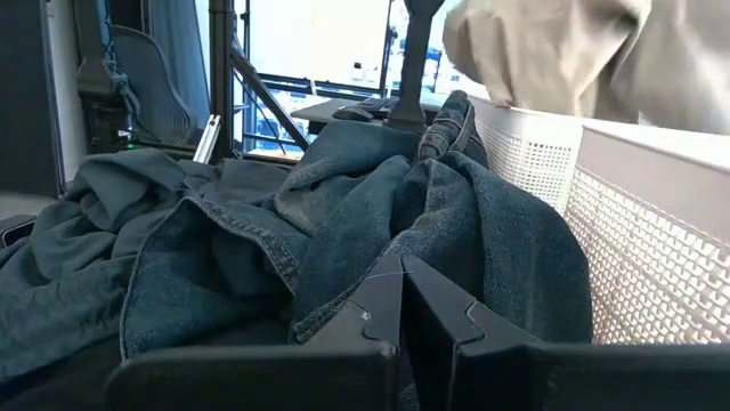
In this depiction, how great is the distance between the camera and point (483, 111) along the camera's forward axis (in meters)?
0.39

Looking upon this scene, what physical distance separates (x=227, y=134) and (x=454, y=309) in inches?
31.05

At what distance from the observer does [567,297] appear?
16.2 cm

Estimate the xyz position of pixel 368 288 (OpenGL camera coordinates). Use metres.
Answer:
(0.000, -0.018, -0.081)

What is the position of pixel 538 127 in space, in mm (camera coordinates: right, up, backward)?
(141, 67, -309)

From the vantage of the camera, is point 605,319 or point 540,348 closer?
point 540,348

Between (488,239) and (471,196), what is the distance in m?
0.03

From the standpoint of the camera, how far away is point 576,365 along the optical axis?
0.04 metres

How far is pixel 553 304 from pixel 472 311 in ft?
0.36

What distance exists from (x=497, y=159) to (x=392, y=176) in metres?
0.18

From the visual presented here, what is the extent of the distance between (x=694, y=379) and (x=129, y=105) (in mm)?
997

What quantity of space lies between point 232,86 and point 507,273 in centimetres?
73.8

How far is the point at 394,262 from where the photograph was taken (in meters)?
0.10

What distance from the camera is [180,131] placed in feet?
6.20

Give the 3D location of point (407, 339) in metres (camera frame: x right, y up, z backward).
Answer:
(0.010, -0.033, -0.093)

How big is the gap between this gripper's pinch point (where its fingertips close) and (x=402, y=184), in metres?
0.10

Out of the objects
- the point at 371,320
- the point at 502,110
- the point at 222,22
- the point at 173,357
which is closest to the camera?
the point at 173,357

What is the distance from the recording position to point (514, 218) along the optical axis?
16.7cm

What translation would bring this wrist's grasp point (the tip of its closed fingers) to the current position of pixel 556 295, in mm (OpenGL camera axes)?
(71, -20, -52)

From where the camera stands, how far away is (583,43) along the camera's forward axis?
0.31 m

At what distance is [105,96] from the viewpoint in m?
0.77

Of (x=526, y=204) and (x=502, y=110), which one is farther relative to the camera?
(x=502, y=110)

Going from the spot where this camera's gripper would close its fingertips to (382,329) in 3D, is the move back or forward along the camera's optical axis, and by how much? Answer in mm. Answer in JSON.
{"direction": "back", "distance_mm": 45}

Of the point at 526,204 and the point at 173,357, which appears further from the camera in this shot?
the point at 526,204

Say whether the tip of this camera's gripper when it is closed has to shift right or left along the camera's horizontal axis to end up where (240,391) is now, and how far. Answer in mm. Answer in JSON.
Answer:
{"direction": "left", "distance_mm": 24}

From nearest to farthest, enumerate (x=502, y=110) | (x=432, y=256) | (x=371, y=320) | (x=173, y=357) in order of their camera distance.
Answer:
(x=173, y=357)
(x=371, y=320)
(x=432, y=256)
(x=502, y=110)

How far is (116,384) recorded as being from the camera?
0.121ft
